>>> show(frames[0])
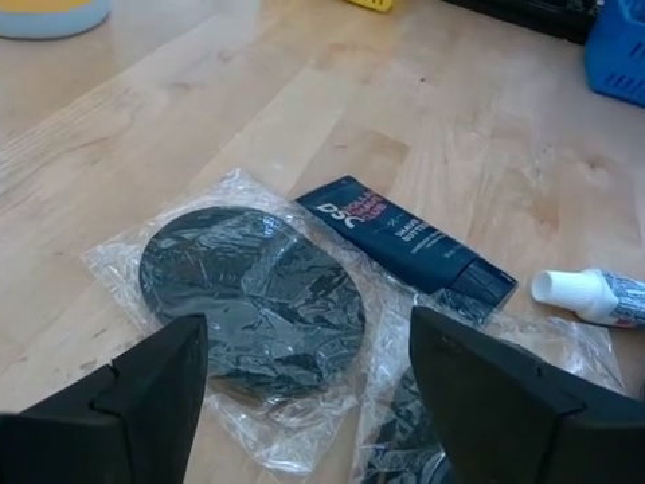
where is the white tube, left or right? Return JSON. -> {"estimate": "right"}
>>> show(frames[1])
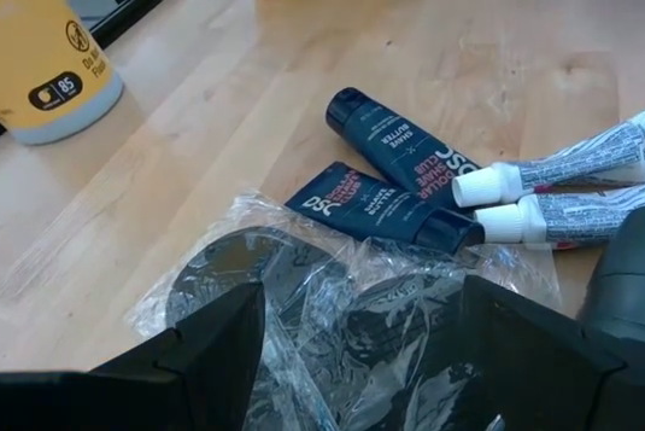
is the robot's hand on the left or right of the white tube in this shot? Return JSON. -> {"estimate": "left"}
